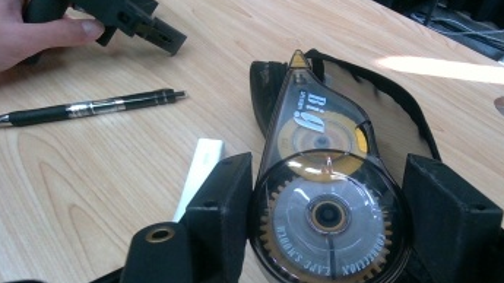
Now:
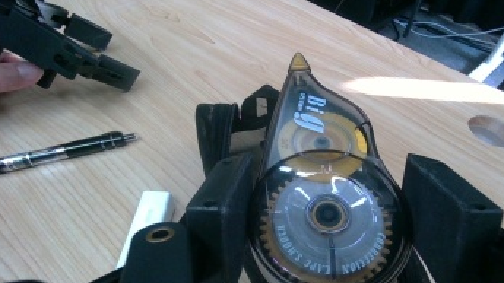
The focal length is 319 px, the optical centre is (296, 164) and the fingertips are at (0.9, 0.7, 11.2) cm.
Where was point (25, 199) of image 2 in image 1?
[90, 142]
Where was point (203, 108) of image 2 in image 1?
[257, 65]
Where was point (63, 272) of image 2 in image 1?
[129, 204]
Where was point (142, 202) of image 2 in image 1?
[199, 147]
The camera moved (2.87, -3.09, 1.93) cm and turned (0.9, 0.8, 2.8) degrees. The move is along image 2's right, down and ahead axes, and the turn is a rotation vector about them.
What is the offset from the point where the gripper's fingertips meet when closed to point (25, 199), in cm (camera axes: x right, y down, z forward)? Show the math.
In image 1: (90, 142)
Lens distortion: small
Corrected for the turn = (90, 142) rotated by (-0.9, -0.8, -2.8) degrees = (83, 157)
Shift in x = 83 - 25 = 58 px
Pixels from centre = 83 - 296 = -213 px
Depth = (focal length * move right - pixels from centre * move ahead) / shift = (319 * 2.87 - (-213) * 1.93) / 58 = (915.53 - (-411.09)) / 58 = 1326.62 / 58 = 22.9 cm
Right of the camera: about -19.7 cm
Down from the camera: about 2.5 cm
From the fingertips = (right, down, depth) - fingertips = (-19.7, 2.5, 22.9) - (0.9, 0.7, 11.2) = (-20.6, 1.8, 11.7) cm
If I closed now, would that point be between the fingertips? no
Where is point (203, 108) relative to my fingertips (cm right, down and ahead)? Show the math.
In image 1: (257, 65)
Lens distortion: small
Corrected for the turn = (257, 65) rotated by (-0.9, -0.8, -2.8) degrees = (248, 72)
Shift in x = 248 - 203 = 45 px
Pixels from centre = 248 - 296 = -48 px
Depth = (focal length * move right - pixels from centre * move ahead) / shift = (319 * 2.87 - (-48) * 1.93) / 45 = (915.53 - (-92.64)) / 45 = 1008.17 / 45 = 22.4 cm
Right of the camera = (x - centre x) * depth / focal length = (203 - 296) * 22.4 / 319 = -6.5 cm
Down from the camera = (y - centre y) * depth / focal length = (108 - 164) * 22.4 / 319 = -3.9 cm
From the fingertips = (right, down, depth) - fingertips = (-6.5, -3.9, 22.4) - (0.9, 0.7, 11.2) = (-7.4, -4.6, 11.2) cm
If I closed now, would that point be between the fingertips? no
